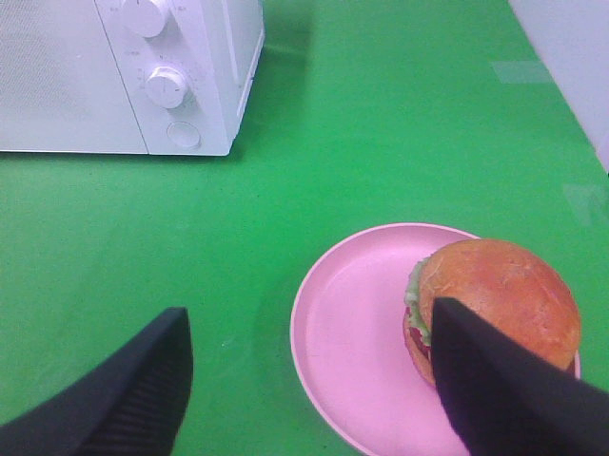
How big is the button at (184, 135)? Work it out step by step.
Physical span ≈ 3.5 cm
Endpoints: (167, 135), (200, 135)
Apparent span = 200 - 167 = 33 px
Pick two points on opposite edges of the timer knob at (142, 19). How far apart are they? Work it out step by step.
Physical span ≈ 3.9 cm
Endpoints: (123, 19), (167, 19)
Apparent span = 167 - 123 = 44 px
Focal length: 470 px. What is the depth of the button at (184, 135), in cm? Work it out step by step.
Depth = focal length · physical span / apparent span = 470 · 3.5 / 33 = 49.8 cm
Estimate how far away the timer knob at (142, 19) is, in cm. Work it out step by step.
Depth = focal length · physical span / apparent span = 470 · 3.9 / 44 = 41.7 cm
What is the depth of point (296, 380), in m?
0.375
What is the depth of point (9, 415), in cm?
35.8
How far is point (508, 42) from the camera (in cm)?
73.0
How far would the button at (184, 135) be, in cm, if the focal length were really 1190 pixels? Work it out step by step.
Depth = focal length · physical span / apparent span = 1190 · 3.5 / 33 = 126.2 cm
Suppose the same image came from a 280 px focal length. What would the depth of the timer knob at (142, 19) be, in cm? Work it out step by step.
Depth = focal length · physical span / apparent span = 280 · 3.9 / 44 = 24.8 cm
